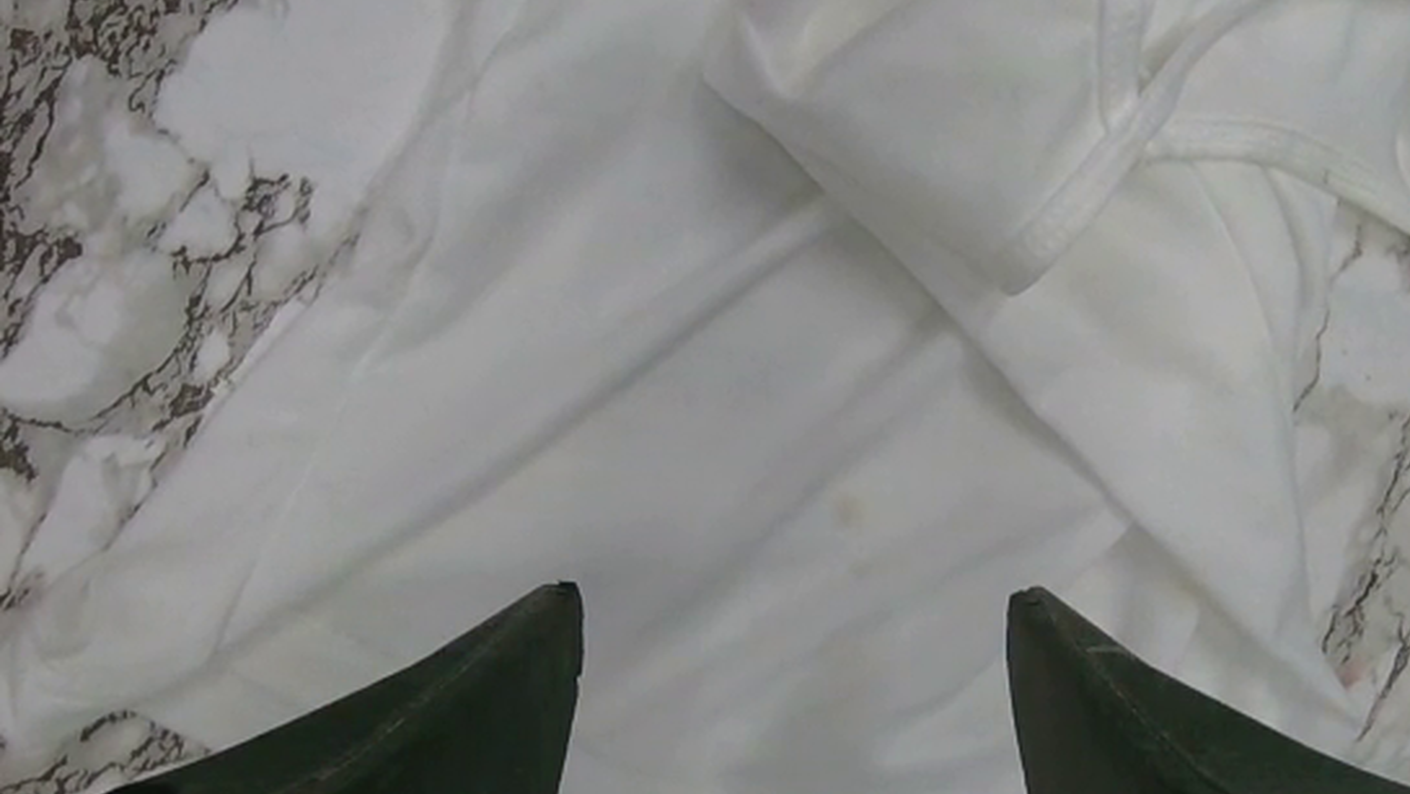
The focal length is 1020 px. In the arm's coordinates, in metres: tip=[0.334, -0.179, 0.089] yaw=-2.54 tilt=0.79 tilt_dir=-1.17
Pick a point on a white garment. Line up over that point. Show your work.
White garment: pixel (1082, 89)
Going straight down, the gripper lands at: (740, 537)
Offset right in the image ≈ 0.054 m
Offset up in the image ≈ 0.083 m
Image right, in the arm's axes = (cos(yaw), sin(yaw)) = (cos(-2.54), sin(-2.54)) = (-0.824, -0.566)
Image up, in the arm's axes = (-sin(yaw), cos(yaw)) = (0.566, -0.824)
Move = offset right · image right + offset up · image up = 0.054 · (-0.824, -0.566) + 0.083 · (0.566, -0.824) = (0.002, -0.099) m
Target = tip + move = (0.334, -0.179) + (0.002, -0.099) = (0.336, -0.278) m
Distance to move = √(0.002² + (-0.099)²) = 0.099 m
Lined up to begin with (within 0.02 m)? 0.099 ≥ 0.02, so no
